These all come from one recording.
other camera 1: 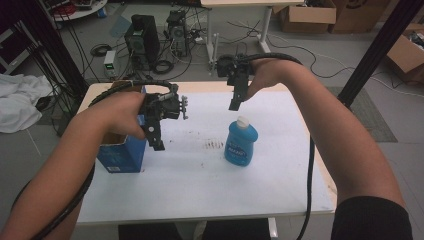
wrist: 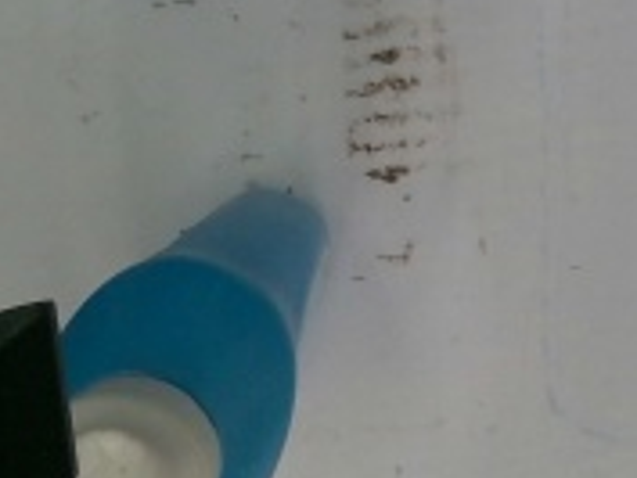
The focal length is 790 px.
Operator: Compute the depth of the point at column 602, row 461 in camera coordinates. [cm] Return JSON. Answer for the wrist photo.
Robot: {"result_cm": 32.1}
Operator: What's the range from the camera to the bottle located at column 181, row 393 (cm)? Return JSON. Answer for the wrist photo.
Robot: {"result_cm": 14.1}
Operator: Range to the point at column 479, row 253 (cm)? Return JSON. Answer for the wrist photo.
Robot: {"result_cm": 31.3}
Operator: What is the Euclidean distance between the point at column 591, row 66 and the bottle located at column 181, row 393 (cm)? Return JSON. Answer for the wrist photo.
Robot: {"result_cm": 22.7}
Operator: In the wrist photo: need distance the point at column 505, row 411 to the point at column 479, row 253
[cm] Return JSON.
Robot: {"result_cm": 6.9}
